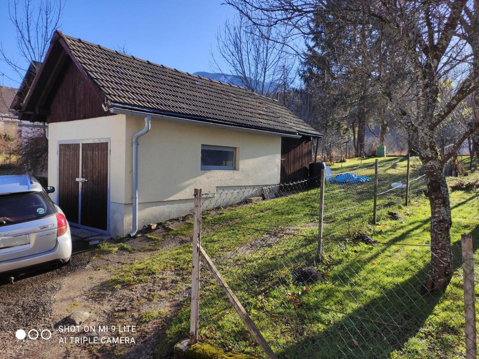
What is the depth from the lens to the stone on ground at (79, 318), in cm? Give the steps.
Opposite edges: (68, 322), (88, 312)
True span across the line of sight ≈ 28.3 cm
Span in pixels = sqrt((88 - 68)^2 + (322 - 312)^2) = 22 px
Focal length ≈ 300 px
Depth = focal length * true span / span in pixels = 300 * 28.3 / 22 = 385.9 cm
